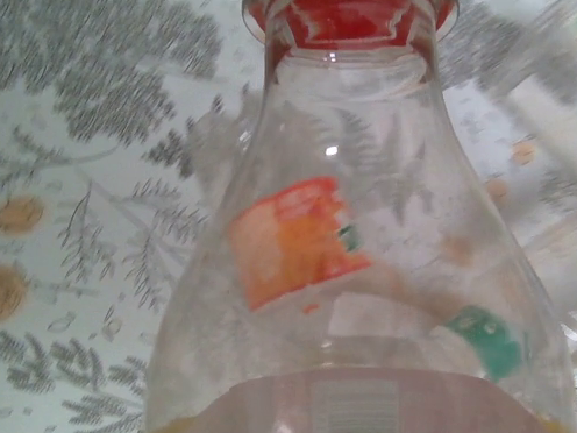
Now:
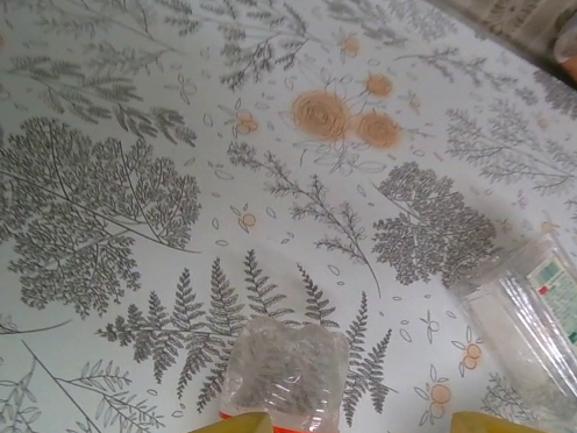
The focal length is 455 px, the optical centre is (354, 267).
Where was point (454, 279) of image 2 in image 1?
[491, 81]
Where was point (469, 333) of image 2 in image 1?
[515, 132]
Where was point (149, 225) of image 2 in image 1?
[175, 61]
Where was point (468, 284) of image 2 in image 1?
[507, 85]
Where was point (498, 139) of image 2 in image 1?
out of view
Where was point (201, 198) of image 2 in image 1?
[221, 33]
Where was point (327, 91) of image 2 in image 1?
out of view
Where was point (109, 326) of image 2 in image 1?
[152, 151]
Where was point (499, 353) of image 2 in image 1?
[552, 148]
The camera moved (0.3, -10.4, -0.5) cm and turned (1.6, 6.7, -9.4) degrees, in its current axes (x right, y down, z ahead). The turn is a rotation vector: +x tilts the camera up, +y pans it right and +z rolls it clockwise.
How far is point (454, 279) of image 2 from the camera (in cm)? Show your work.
Same point in image 1: (491, 81)
Lens distortion: small
Without the rotation = (491, 81) rotated by (-1.6, -6.7, 9.4) degrees = (460, 121)
Shift in y = 121 - 279 = -158 px
Pixels from centre = 121 - 267 = -146 px
Depth = (focal length * move down - pixels from centre * move ahead) / shift = (455 * (-10.4) - (-146) * (-0.5)) / (-158) = (-4732 - 73) / (-158) = -4805 / (-158) = 30.4 cm
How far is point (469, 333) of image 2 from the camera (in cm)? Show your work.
Same point in image 1: (515, 132)
Lens distortion: small
Without the rotation = (515, 132) rotated by (-1.6, -6.7, 9.4) degrees = (474, 173)
Shift in y = 173 - 333 = -160 px
Pixels from centre = 173 - 267 = -94 px
Depth = (focal length * move down - pixels from centre * move ahead) / shift = (455 * (-10.4) - (-94) * (-0.5)) / (-160) = (-4732 - 47) / (-160) = -4779 / (-160) = 29.9 cm
